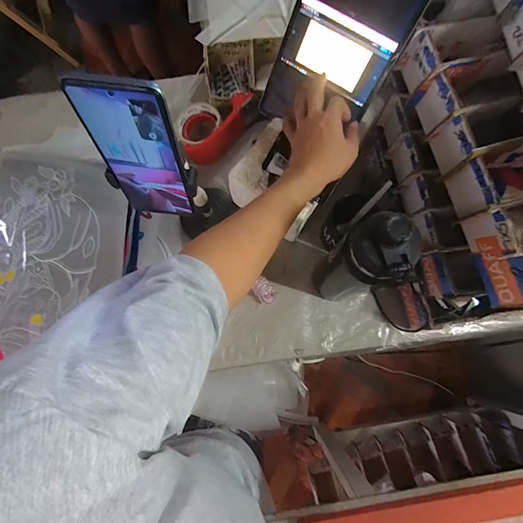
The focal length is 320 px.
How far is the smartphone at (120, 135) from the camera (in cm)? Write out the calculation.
Opposite edges: (103, 75), (184, 215)
Actual span parallel to the image plane ~ 15.0 cm
Span in the image = sqrt((184 - 103)**2 + (215 - 75)**2) = 162 px
Distance from the camera = focal length * actual span / span in the image = 320 * 15.0 / 162 = 29.6 cm
